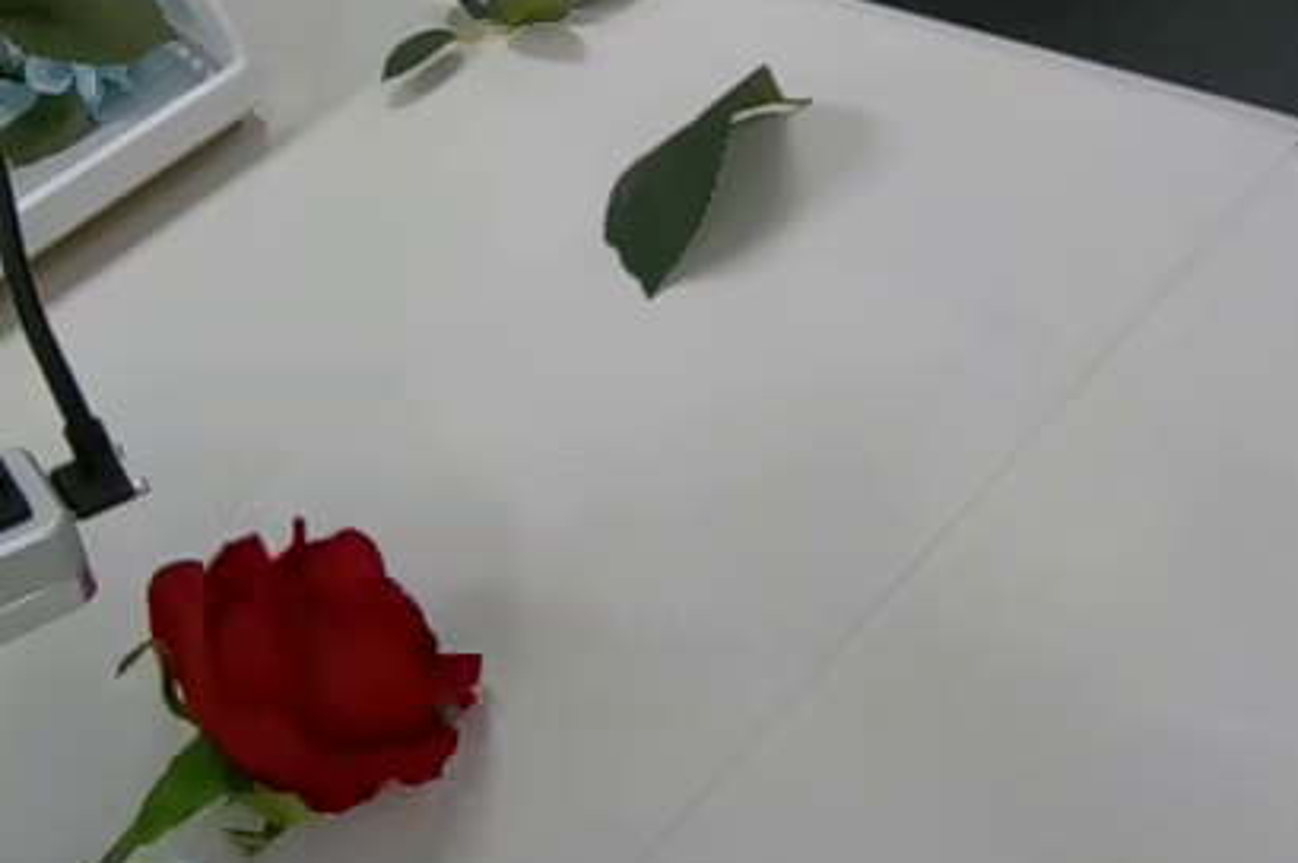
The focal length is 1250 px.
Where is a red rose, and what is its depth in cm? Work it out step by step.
Location: (306, 667)
Opposite edges: (211, 560), (425, 786)
Apparent span = √((425 - 211)² + (786 - 560)²) = 311 px
Real span ≈ 8.3 cm
Depth = focal length × real span / apparent span = 1250 × 8.3 / 311 = 33.4 cm
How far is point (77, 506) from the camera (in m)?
0.28
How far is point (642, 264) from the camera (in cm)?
46.7
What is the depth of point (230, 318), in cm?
53.3
